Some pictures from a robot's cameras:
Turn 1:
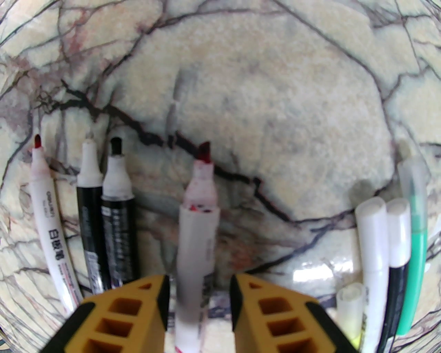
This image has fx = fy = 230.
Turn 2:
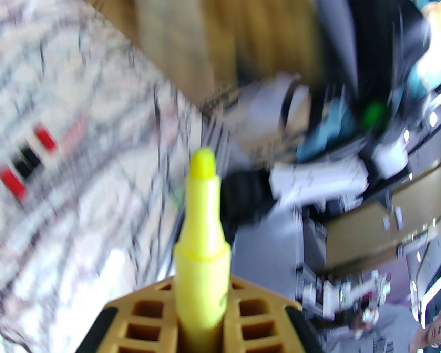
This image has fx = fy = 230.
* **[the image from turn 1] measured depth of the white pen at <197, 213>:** 8.0 centimetres
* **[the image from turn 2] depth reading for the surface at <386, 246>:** 210.2 centimetres
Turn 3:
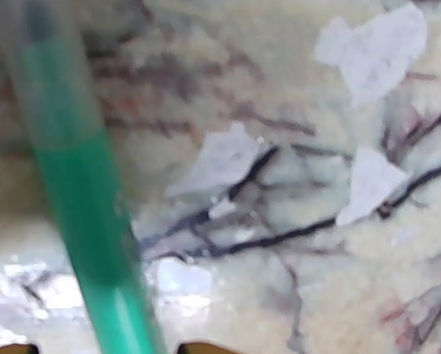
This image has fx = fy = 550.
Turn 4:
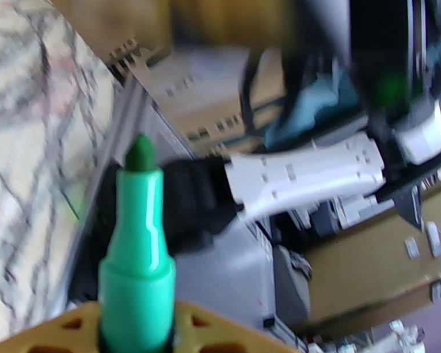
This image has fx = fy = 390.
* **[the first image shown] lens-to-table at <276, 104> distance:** 8.6 centimetres
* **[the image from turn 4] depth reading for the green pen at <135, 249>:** 6.7 centimetres
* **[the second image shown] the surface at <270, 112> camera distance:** 58.7 centimetres
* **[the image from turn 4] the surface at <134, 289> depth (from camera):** 6.6 centimetres
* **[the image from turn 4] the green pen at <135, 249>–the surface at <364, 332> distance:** 373.1 centimetres
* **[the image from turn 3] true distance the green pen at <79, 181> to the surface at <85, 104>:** 1.5 centimetres
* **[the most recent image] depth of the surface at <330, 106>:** 67.4 centimetres
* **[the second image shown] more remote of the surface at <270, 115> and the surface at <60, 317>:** the surface at <270, 115>
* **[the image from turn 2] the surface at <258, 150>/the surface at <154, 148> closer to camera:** the surface at <154, 148>
